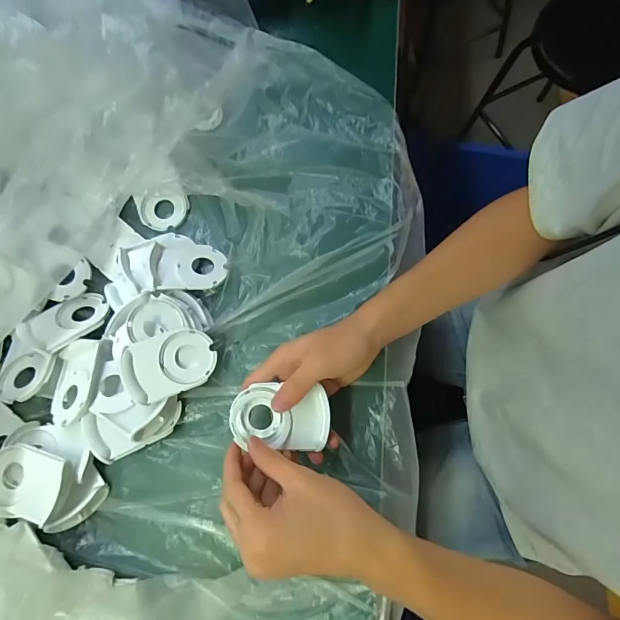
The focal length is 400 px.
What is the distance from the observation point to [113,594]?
1.063 feet

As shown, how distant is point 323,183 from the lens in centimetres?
45.6

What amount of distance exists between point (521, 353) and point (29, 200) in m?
0.542

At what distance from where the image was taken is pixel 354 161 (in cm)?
44.0

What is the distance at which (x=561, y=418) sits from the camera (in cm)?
36.4

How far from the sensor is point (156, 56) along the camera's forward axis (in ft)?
1.256

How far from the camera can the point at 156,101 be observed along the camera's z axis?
0.451m

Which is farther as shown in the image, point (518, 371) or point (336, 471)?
point (518, 371)

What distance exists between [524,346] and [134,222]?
44.9cm

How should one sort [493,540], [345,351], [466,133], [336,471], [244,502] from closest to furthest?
[244,502], [345,351], [336,471], [493,540], [466,133]

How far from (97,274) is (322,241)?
255 mm

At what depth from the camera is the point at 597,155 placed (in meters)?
0.310

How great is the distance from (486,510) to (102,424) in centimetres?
46.9

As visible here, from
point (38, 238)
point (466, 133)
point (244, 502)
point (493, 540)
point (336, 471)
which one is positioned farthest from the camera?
point (466, 133)

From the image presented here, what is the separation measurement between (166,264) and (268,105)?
218 mm

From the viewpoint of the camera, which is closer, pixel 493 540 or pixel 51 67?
pixel 51 67

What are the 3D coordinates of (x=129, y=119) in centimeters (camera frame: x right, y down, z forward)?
(-20.5, -21.6, 45.6)

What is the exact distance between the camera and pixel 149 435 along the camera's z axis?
37.5 centimetres

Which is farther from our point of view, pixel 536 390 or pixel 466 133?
pixel 466 133

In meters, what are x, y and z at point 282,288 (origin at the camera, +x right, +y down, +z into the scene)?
(-0.028, -0.022, 0.408)

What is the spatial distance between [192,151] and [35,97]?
6.16 inches

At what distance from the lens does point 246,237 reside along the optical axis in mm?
451

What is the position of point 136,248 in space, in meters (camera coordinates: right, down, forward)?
(-0.189, -0.067, 0.438)
